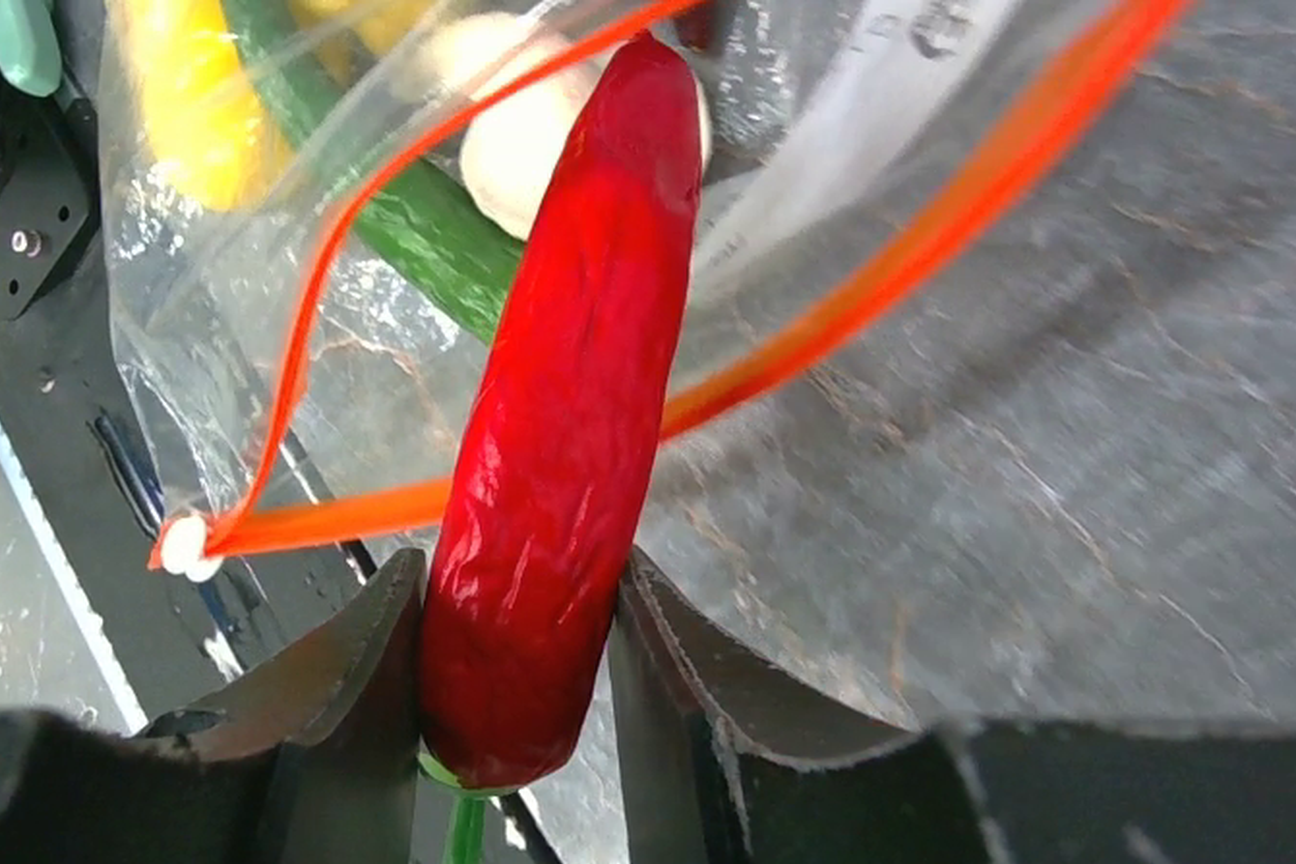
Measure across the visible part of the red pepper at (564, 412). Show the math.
True size ~ 2.8 cm
Edge pixels: (480, 391), (657, 435)
Apparent size = sqrt((657 - 480)**2 + (435 - 391)**2) = 182 px
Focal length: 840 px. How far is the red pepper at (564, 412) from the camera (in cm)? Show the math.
Distance from the camera = focal length * true size / apparent size = 840 * 2.8 / 182 = 12.9 cm
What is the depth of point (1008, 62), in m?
0.17
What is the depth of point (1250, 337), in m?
0.16
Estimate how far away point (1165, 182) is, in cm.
16.9
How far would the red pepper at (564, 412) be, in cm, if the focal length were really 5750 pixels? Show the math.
Distance from the camera = focal length * true size / apparent size = 5750 * 2.8 / 182 = 88.5 cm
